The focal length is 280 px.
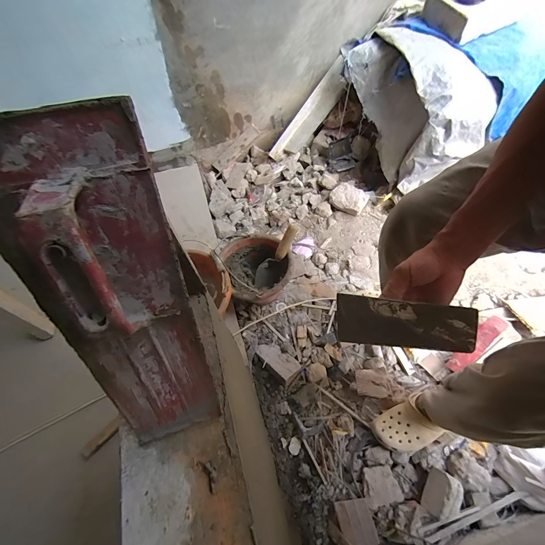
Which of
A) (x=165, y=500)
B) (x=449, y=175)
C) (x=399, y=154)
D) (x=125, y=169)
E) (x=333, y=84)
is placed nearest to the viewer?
(x=125, y=169)

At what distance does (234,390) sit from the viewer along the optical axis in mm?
834

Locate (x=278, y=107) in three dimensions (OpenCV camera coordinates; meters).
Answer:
(0.029, -0.727, 1.275)

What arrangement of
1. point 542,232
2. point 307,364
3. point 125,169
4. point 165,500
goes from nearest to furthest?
point 125,169, point 165,500, point 542,232, point 307,364

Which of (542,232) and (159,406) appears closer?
(159,406)

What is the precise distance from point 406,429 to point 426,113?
0.94 meters

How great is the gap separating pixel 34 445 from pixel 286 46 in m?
1.51

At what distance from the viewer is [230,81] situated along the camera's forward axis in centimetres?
113.2

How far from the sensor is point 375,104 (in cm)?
104.4

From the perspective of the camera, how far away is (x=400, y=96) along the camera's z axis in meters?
0.94

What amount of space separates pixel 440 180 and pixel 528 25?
1428 millimetres

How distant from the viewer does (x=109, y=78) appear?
1054mm

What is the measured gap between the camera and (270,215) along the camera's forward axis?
127.0 centimetres

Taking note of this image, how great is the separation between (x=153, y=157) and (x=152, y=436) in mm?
1304

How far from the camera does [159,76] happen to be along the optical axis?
107.6cm

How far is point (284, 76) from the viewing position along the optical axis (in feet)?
3.85

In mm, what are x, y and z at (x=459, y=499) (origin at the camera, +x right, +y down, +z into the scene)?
(443, 536, 653)

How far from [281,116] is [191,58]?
43.2 centimetres

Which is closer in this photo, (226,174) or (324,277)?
(324,277)

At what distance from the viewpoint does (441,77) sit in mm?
855

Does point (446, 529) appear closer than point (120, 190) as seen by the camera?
No

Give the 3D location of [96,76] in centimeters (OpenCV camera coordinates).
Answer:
(-61.9, -69.0, 102.6)

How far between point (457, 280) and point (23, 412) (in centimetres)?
106.4
